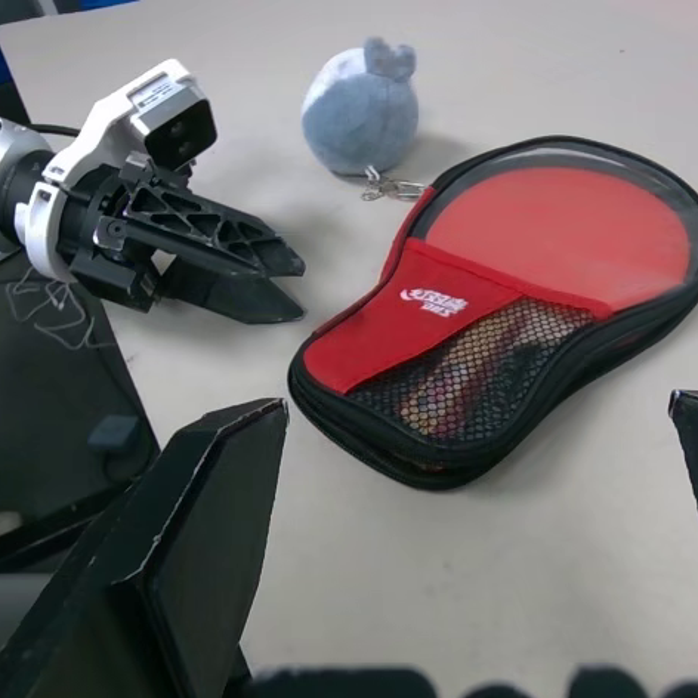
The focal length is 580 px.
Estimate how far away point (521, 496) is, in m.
0.250
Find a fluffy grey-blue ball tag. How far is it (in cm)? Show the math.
Location: (361, 104)
Edges: (360, 48), (360, 173)
Apparent span = 173 - 48 = 125 px
True span ≈ 7.8 cm
Depth = focal length · true span / apparent span = 580 · 7.8 / 125 = 36.2 cm
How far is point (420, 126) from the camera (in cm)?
44.5
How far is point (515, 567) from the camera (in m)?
0.230
